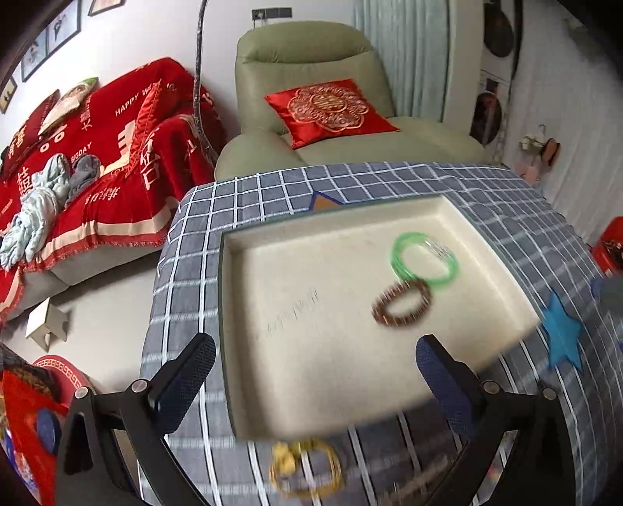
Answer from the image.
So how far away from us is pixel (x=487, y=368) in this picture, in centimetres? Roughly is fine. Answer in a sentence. Pixel (x=487, y=368) appears at a camera distance of 16 cm.
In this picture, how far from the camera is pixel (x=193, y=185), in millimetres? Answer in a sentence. Relative to the camera, pixel (x=193, y=185) sits at a depth of 710 mm.
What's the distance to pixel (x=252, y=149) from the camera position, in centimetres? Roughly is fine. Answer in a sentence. The camera is separated from pixel (x=252, y=149) by 63 cm.
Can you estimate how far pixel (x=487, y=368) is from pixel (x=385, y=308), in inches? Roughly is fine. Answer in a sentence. The distance of pixel (x=385, y=308) from pixel (x=487, y=368) is about 5 in.
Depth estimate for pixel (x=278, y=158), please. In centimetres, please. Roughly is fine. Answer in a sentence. Looking through the camera, pixel (x=278, y=158) is about 61 cm away.
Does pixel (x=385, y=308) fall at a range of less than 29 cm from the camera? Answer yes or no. yes
